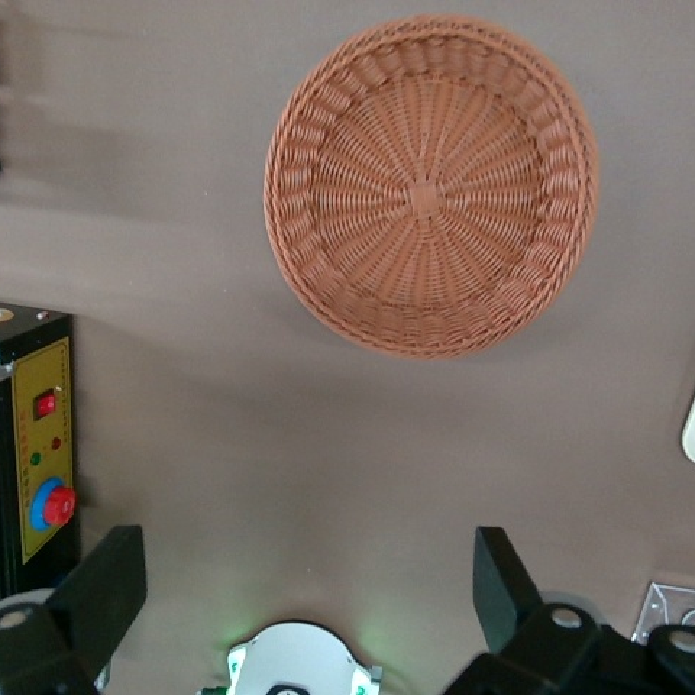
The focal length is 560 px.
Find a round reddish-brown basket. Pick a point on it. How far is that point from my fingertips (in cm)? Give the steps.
Where the fingertips would meet: pixel (314, 535), depth ≈ 16.3 cm
Round reddish-brown basket: pixel (433, 177), depth ≈ 53.6 cm
Ahead = object depth - fingertip depth = 53.6 - 16.3 = 37.3 cm
Right of the fingertips ≈ 8.7 cm
Down from the fingertips ≈ -22.2 cm
Total distance = √(ahead² + right² + down²) = √(37.3² + 8.7² + (-22.2)²) = 44.3 cm
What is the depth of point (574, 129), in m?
0.468
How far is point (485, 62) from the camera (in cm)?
47.5
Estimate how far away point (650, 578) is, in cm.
65.5
